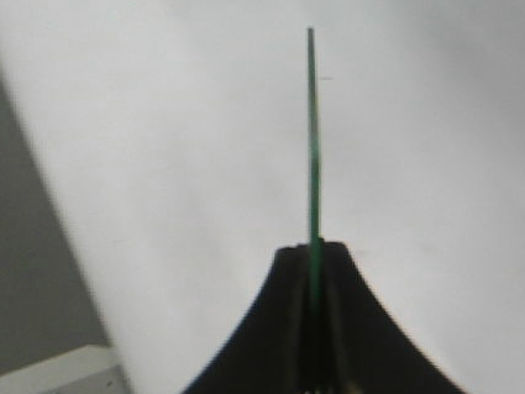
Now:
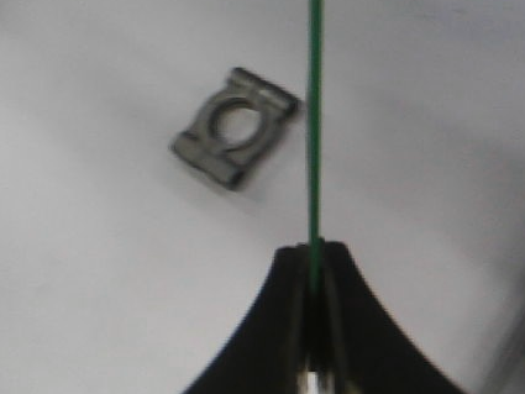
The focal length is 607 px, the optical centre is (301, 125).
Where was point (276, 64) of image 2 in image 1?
out of view
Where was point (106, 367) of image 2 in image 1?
[498, 363]
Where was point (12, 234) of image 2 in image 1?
[397, 175]
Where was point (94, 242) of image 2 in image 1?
[493, 217]
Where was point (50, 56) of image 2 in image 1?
out of view
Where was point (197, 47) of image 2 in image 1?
out of view
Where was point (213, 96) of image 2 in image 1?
out of view
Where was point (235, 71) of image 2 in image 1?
out of view
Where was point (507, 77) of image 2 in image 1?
out of view
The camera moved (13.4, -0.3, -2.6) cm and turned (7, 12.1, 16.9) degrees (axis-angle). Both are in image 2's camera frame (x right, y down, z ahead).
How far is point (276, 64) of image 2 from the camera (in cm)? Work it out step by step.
In image 1: out of view, so can't triangulate
Depth by eye ≈ 31.0 cm
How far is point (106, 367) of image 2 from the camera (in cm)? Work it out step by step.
In image 1: (498, 363)
Lens distortion: small
With the camera's turn undone = (498, 363) rotated by (-7, -12.1, -16.9) degrees = (441, 386)
Shift in x = 441 − 106 = 335 px
Pixels from centre = 441 − 301 = 140 px
Depth = (focal length × move right − pixels from centre × move ahead) ÷ shift = (607 × 13.4 − 140 × (-2.6)) ÷ 335 = (8133.8 − (-364)) ÷ 335 = 8497.8 ÷ 335 = 25.4 cm
